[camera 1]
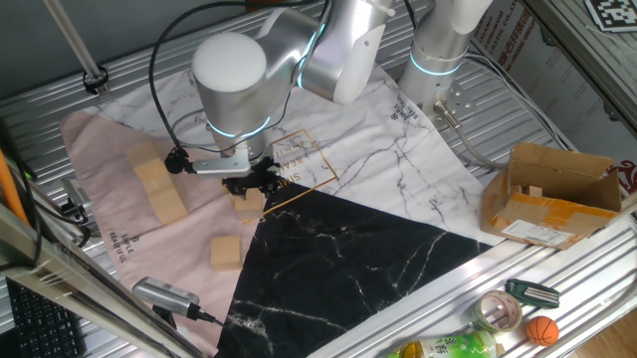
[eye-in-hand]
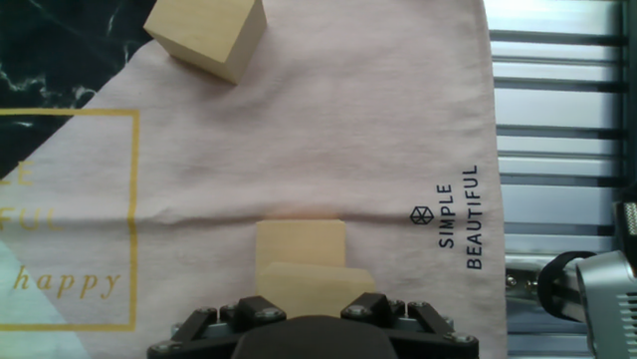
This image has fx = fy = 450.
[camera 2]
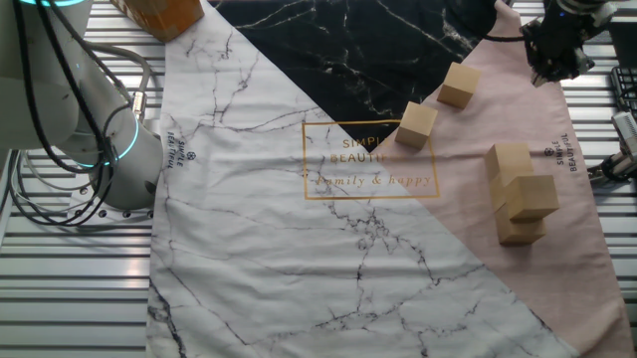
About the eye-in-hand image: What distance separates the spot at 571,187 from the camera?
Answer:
About 37 cm.
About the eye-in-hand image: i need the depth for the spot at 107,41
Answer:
About 36 cm.
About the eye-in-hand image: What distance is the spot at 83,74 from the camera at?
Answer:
About 36 cm.
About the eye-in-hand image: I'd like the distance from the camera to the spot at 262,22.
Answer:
About 35 cm.
